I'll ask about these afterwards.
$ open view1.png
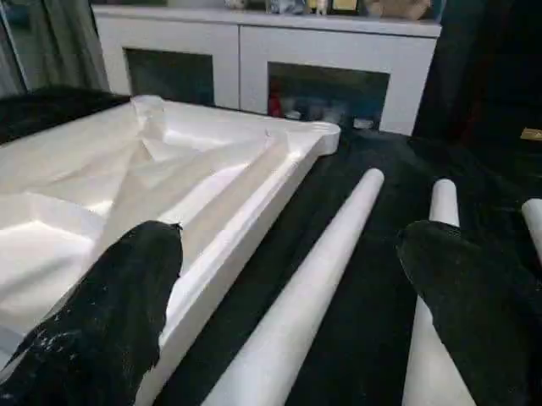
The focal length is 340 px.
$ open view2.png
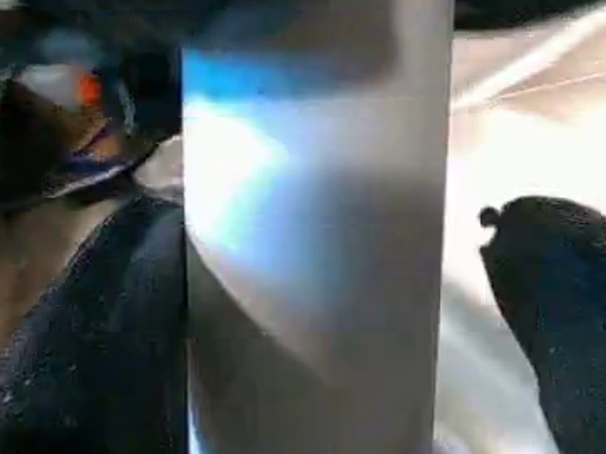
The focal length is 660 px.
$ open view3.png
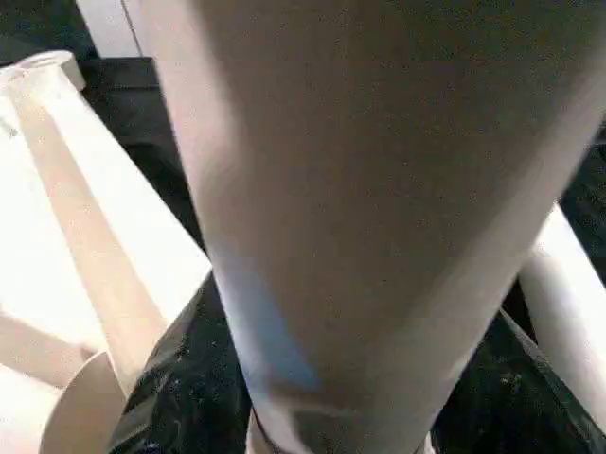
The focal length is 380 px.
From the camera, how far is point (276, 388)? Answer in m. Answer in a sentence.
Point (276, 388) sits about 0.07 m away.
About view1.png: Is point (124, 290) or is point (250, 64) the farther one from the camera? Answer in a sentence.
Point (250, 64) lies farther out.
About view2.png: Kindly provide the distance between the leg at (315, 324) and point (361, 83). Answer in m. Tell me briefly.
0.03 m or so.
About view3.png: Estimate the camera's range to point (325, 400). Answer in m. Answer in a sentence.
It's 0.07 m away.
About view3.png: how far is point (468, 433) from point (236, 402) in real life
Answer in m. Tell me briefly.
Looks like 0.05 m.
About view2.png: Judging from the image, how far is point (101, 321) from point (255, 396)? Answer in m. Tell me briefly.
Approximately 0.03 m.
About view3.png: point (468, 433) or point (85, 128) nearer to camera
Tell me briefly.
point (468, 433)
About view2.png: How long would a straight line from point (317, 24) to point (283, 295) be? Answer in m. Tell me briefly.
roughly 0.03 m
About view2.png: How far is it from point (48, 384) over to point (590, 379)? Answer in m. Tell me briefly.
approx 0.06 m
